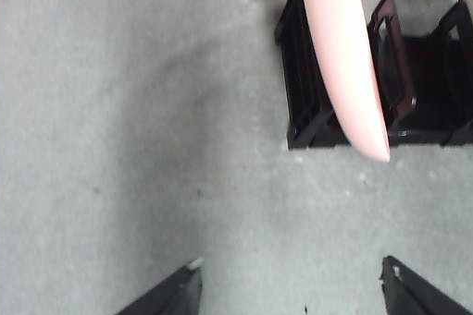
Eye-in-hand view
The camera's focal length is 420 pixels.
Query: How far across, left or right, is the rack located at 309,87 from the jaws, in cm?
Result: 1.1 cm right
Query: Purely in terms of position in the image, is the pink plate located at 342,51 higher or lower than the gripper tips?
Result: higher
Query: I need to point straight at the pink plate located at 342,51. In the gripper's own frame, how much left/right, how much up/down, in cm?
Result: 2.6 cm right, 5.1 cm up
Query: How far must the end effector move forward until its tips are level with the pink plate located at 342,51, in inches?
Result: 5.4 in
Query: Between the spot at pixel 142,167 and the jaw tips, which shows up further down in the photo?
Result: the jaw tips
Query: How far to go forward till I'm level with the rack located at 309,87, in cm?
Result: 21.6 cm
